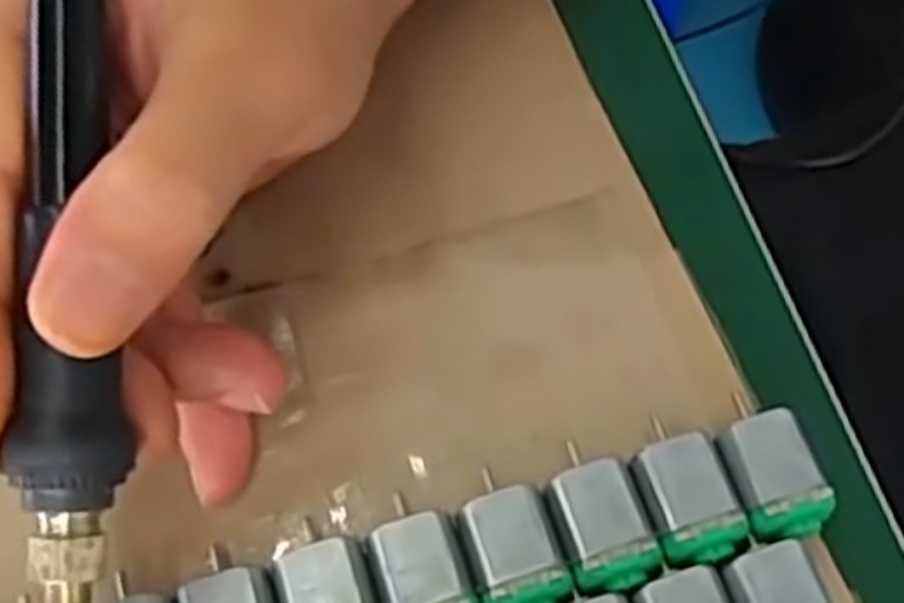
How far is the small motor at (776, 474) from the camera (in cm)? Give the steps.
Endpoints: (755, 412), (805, 536)
Actual size ~ 2.9 cm
Size in pixels = sqrt((805 - 755)**2 + (536 - 412)**2) = 134 px
Focal length ~ 1160 px
Depth = focal length * actual size / size in pixels = 1160 * 2.9 / 134 = 25.1 cm
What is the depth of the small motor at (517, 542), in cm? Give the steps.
Endpoints: (500, 487), (537, 602)
Actual size ~ 2.8 cm
Size in pixels = sqrt((537 - 500)**2 + (602 - 487)**2) = 121 px
Depth = focal length * actual size / size in pixels = 1160 * 2.8 / 121 = 26.8 cm
